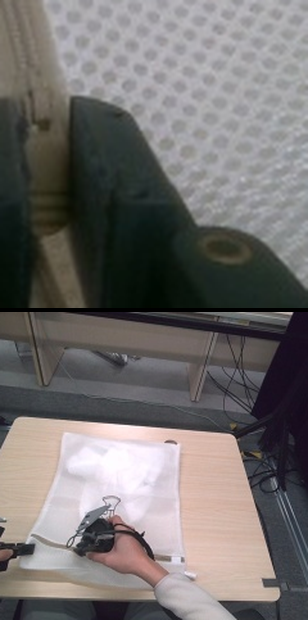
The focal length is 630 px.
### I want to know how far the surface at (x=108, y=137) is from the surface at (x=199, y=94). Measure in cm. Round it. Answer in JSON.
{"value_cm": 3}

### From this vantage point, how far off is the surface at (x=94, y=283) in cm? Round it. Answer in JSON.
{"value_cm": 8}

### Give the depth of the surface at (x=108, y=137) relative to the camera. Measure in cm. Round it. Answer in JSON.
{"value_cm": 9}

### closer one? the surface at (x=155, y=277) / the surface at (x=283, y=245)
Answer in JSON.
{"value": "surface at (x=155, y=277)"}

### In this photo, does the surface at (x=199, y=94) lie less than 6 cm from the point the shot was taken from? Answer in JSON.
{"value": false}

